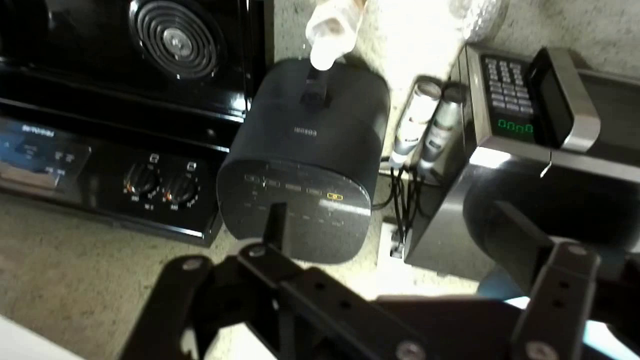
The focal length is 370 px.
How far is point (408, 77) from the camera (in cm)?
72.1
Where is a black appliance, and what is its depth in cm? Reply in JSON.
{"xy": [300, 150], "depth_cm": 54.9}
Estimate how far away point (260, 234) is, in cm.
69.1
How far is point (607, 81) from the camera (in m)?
0.584
